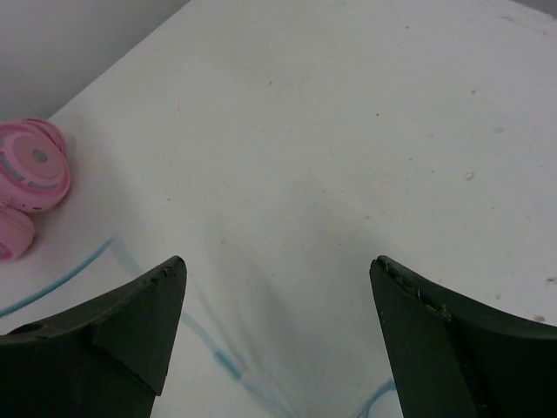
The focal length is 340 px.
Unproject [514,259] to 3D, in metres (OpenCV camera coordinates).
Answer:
(0.161, 0.030, 0.227)

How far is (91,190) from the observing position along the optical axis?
15.93 inches

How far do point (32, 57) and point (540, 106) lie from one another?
67.5 cm

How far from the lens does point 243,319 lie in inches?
10.92

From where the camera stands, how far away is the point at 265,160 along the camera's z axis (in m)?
0.334

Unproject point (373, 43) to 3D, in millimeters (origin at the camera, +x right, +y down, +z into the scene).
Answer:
(99, -177, 346)

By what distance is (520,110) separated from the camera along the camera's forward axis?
26.6 cm

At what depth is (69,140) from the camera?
46.1 centimetres

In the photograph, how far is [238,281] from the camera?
0.292 metres

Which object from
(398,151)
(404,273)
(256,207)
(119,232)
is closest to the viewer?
(404,273)

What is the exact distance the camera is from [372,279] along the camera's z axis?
14.8 cm

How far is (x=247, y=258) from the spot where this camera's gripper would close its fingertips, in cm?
15.3

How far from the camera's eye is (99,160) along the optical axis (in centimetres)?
42.2

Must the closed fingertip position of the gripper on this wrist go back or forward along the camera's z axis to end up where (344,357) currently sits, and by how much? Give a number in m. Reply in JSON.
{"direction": "forward", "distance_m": 0.092}

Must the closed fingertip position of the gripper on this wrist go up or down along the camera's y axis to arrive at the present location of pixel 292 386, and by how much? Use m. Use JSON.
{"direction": "down", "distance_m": 0.100}

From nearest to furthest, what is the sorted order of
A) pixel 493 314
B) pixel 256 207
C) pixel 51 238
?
1. pixel 493 314
2. pixel 256 207
3. pixel 51 238

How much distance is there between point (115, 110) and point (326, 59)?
0.286 m

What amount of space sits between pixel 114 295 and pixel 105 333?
0.021 metres

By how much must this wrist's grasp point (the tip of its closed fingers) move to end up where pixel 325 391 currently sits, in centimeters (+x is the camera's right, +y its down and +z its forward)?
(3.6, 9.9, 8.7)

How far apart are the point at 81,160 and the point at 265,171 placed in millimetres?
264

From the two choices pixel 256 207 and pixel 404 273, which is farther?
pixel 256 207

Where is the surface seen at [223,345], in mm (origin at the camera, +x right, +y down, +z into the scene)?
(-44, 105, 274)

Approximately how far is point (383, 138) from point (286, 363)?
204mm

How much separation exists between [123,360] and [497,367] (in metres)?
0.087

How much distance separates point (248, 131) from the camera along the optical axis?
1.171ft

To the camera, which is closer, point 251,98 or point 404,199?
point 404,199

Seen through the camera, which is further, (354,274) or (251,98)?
(251,98)
